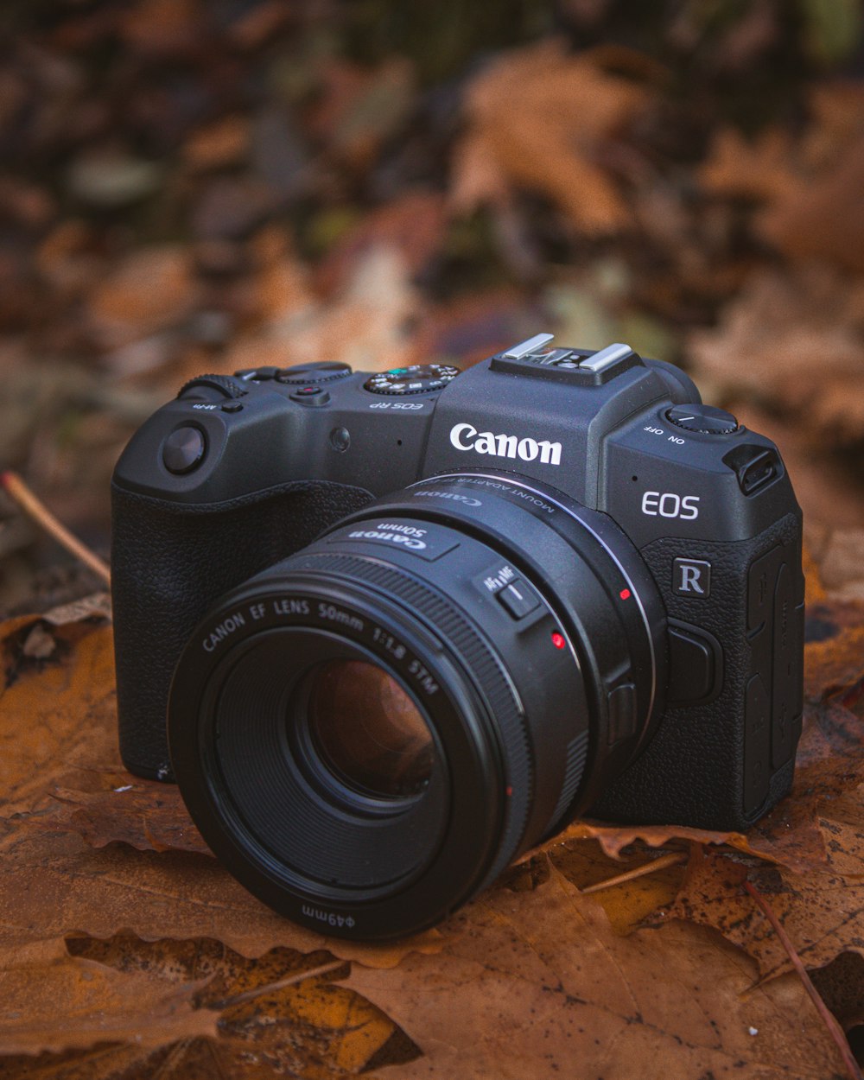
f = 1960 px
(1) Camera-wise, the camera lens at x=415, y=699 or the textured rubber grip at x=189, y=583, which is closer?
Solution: The camera lens
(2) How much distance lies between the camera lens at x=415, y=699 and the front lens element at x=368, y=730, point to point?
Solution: Around 3.7 cm
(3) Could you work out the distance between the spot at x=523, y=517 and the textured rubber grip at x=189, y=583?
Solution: Around 7.2 cm
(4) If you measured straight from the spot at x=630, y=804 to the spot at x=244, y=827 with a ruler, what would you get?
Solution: Around 7.3 cm
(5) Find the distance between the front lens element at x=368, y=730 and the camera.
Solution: Around 34.7 cm
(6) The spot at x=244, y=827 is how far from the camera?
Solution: Around 33.8 cm
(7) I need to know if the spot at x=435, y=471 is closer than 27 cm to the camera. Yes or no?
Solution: No
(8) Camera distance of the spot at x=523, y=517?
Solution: Around 33.9 cm
